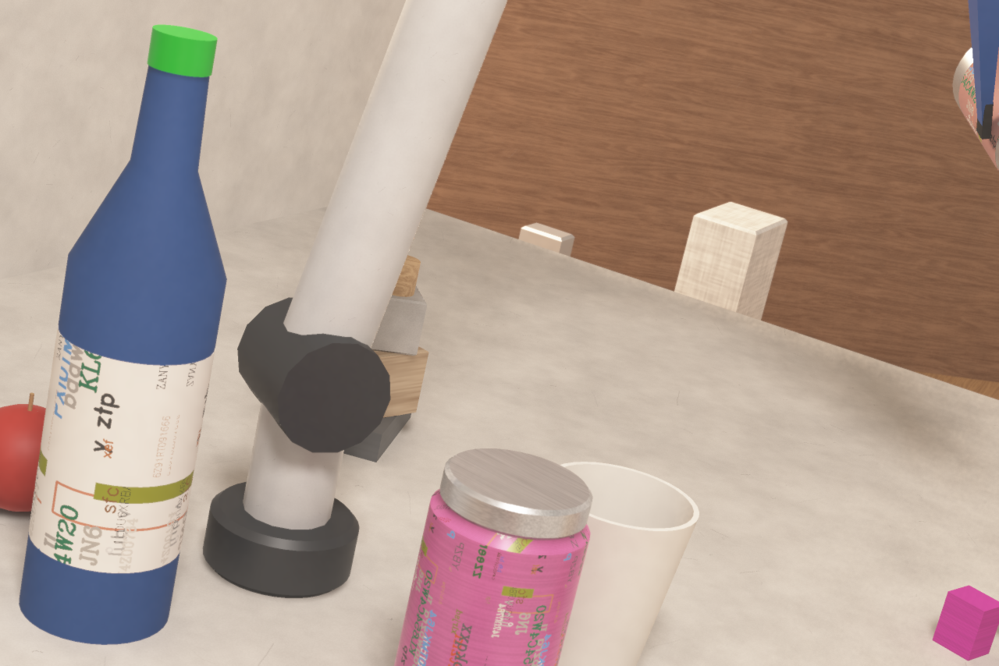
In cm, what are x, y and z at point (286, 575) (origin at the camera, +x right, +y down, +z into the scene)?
(-11.6, 13.2, 91.9)

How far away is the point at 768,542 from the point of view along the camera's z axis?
45.22 inches

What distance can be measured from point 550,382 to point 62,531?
0.60 m

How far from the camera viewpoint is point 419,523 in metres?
1.06

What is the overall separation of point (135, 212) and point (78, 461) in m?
0.12

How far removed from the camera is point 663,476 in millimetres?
1224

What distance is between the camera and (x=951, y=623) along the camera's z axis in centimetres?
104.4

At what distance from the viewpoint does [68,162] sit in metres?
1.35

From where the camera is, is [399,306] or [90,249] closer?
[90,249]

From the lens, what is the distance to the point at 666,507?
36.53 inches

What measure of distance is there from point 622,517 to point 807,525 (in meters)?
0.29

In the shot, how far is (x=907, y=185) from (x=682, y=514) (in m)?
3.60

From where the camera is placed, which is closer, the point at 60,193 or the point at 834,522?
the point at 834,522

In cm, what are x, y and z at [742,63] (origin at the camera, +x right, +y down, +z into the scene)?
(59.3, -65.8, 414.1)

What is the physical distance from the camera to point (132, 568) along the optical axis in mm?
833

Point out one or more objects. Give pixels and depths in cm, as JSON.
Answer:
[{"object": "block", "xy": [968, 622], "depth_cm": 103.6}, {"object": "bottle", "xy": [130, 374], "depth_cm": 79.6}]

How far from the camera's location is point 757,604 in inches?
41.38

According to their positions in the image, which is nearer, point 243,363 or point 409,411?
point 243,363
